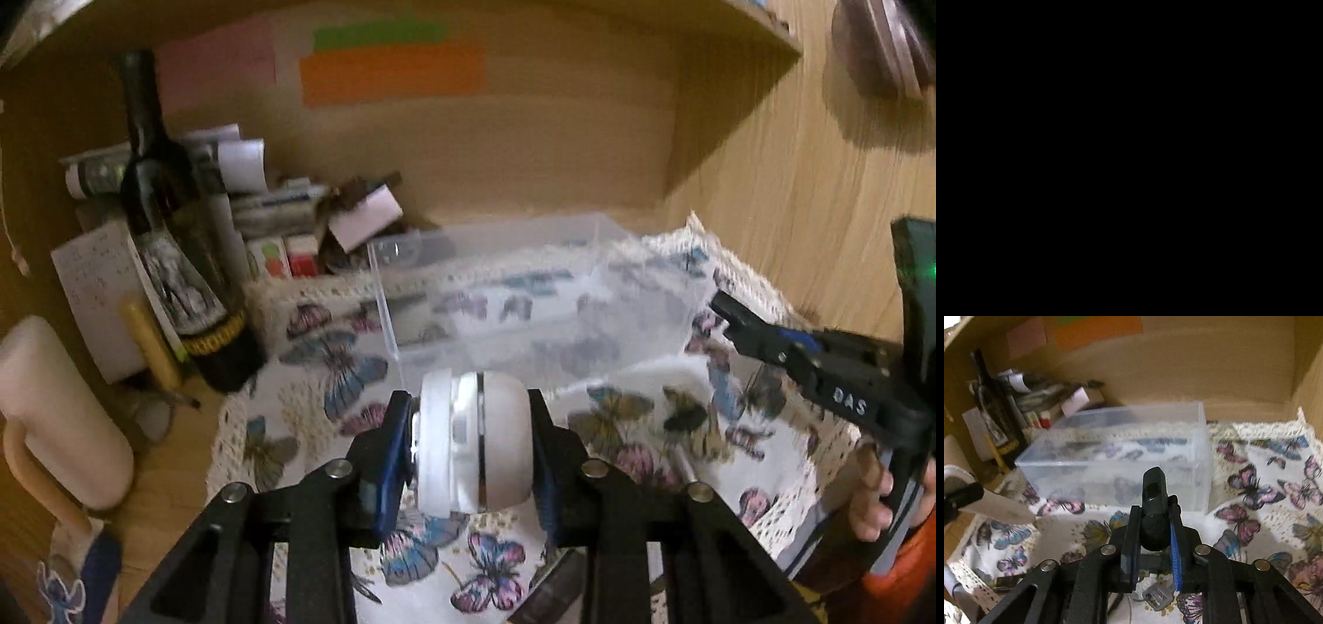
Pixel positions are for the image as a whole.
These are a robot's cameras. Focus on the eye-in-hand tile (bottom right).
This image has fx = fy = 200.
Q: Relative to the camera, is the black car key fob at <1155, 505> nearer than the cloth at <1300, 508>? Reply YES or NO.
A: YES
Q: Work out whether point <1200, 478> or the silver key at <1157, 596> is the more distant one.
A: Point <1200, 478>
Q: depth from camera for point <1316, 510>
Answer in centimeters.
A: ~16.0 cm
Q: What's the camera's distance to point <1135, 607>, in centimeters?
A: ~14.6 cm
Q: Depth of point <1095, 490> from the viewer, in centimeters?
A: ~23.6 cm
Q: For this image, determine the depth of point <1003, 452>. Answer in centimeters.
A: ~36.1 cm
